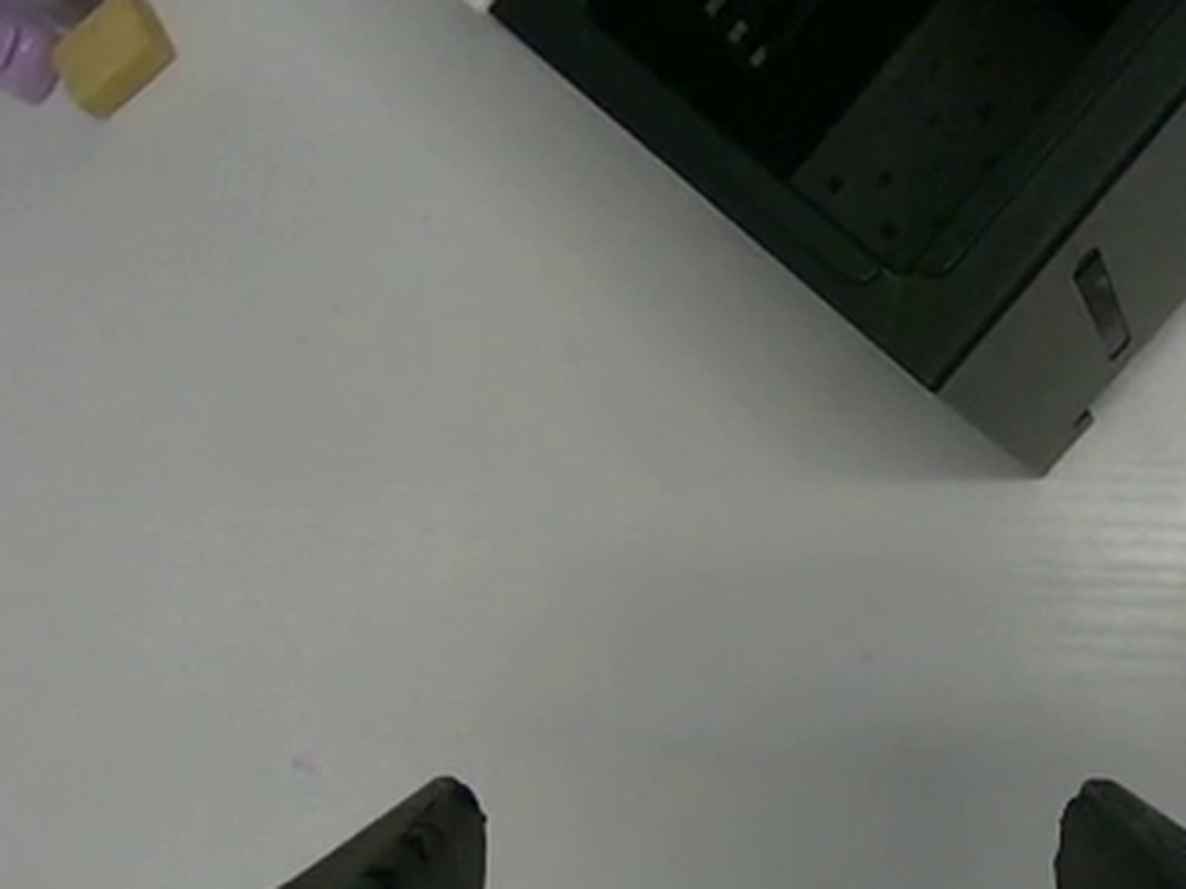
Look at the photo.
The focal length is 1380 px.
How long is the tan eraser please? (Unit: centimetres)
4cm.
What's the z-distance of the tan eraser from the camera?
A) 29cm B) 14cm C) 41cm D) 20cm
C)
